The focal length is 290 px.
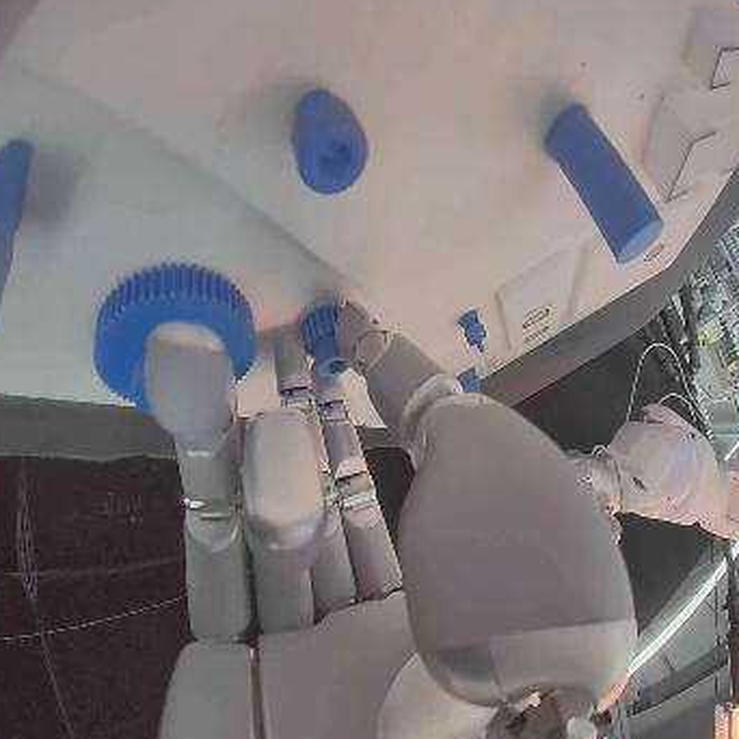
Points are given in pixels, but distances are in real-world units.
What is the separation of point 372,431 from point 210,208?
0.288 metres

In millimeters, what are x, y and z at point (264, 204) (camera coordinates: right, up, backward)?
(-27, 33, -68)

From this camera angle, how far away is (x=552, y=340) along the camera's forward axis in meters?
0.306

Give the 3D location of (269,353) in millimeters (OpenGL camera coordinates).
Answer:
(-49, 7, -141)

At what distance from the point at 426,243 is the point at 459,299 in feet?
0.214

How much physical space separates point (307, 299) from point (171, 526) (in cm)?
73.0

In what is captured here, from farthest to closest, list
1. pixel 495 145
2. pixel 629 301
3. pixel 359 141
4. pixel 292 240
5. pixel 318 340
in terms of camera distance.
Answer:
pixel 629 301 → pixel 318 340 → pixel 292 240 → pixel 495 145 → pixel 359 141

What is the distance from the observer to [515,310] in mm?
183

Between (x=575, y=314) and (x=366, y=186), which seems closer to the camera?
(x=366, y=186)

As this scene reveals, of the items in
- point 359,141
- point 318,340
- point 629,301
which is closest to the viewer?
point 359,141

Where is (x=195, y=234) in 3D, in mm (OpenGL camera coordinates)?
(-52, 33, -77)

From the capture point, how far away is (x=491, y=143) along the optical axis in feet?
0.235

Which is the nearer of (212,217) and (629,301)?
(212,217)

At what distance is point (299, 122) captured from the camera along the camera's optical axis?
0.051 m

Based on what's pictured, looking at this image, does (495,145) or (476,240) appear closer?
(495,145)

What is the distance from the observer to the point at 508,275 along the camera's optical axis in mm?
157

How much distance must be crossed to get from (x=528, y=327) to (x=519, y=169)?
158mm

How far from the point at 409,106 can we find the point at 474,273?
0.315ft

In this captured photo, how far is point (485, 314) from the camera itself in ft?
0.631

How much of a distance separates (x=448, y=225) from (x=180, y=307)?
92mm

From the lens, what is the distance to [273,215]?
0.235ft

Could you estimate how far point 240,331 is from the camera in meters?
0.103

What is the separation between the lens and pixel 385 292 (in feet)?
0.395
